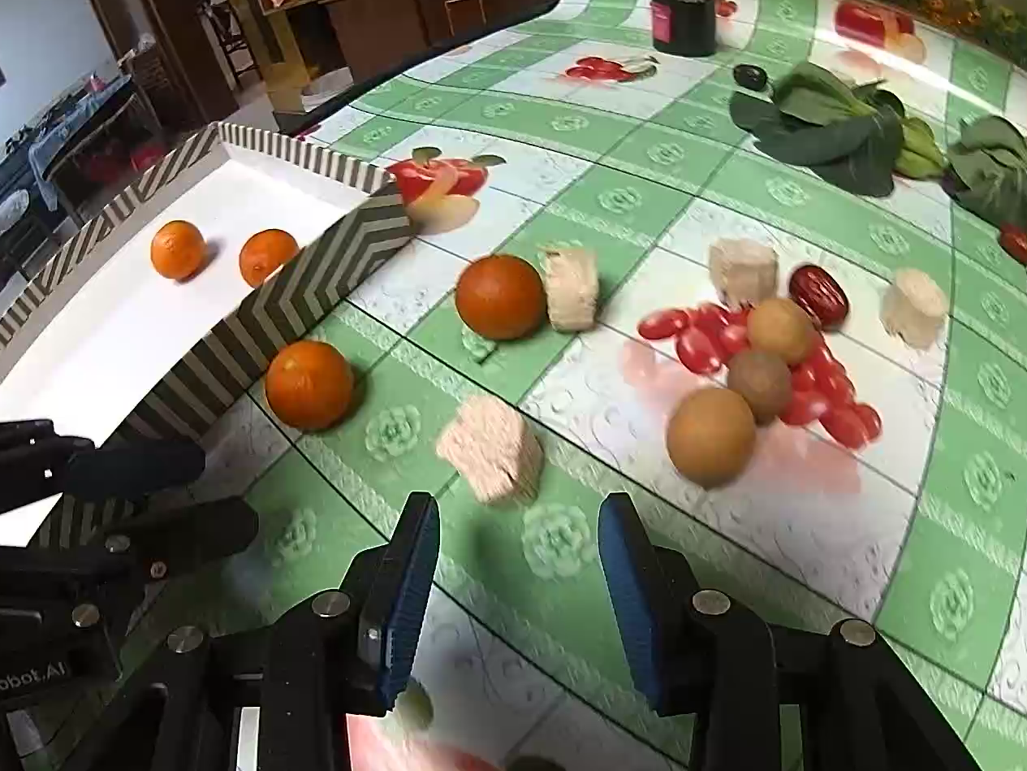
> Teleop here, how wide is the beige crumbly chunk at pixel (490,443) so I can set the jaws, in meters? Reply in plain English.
roughly 0.02 m
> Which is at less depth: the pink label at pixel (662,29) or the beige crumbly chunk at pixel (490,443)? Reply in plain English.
The beige crumbly chunk is closer to the camera.
